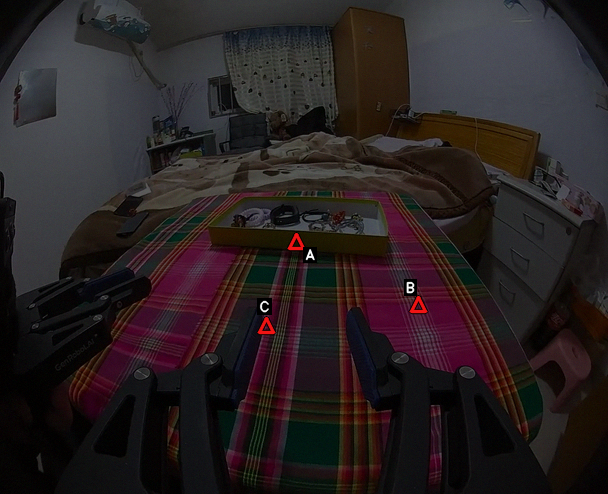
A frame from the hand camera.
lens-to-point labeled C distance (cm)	22.6
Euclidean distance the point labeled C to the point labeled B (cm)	16.8
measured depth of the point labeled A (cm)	33.6
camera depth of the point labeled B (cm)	23.8
